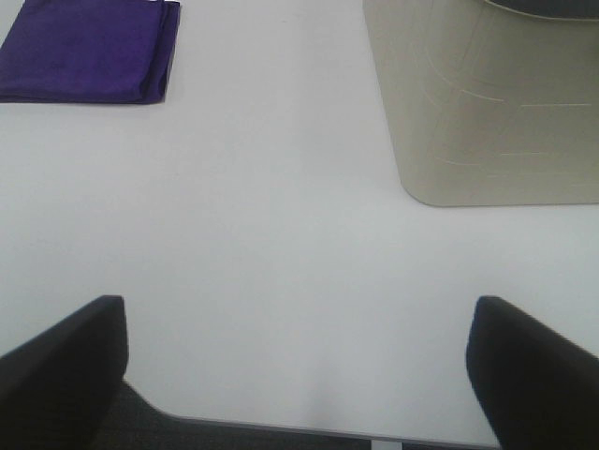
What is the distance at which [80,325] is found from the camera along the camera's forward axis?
9.7cm

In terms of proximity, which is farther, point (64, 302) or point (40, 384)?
point (64, 302)

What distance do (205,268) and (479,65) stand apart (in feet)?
0.780

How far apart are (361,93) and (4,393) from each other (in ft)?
1.444

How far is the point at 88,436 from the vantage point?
0.100 metres

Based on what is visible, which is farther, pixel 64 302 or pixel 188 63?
pixel 188 63

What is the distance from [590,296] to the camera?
0.360m

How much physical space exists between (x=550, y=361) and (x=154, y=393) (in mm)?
284

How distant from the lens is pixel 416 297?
0.356 m

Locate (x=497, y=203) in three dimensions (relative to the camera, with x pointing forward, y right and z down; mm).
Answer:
(396, 166, -4)

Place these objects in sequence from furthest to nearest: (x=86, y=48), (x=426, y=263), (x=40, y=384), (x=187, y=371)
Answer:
(x=86, y=48) > (x=426, y=263) > (x=187, y=371) > (x=40, y=384)

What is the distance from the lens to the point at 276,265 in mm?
368

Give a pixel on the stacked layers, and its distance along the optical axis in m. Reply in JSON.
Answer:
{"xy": [169, 48], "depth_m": 0.494}

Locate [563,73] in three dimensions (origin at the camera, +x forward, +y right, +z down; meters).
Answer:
(0.264, 0.147, -0.075)

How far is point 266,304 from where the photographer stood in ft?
1.149

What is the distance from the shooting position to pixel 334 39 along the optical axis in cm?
51.8

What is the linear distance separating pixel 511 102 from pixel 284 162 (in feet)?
0.655

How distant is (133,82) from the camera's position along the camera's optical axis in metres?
0.450
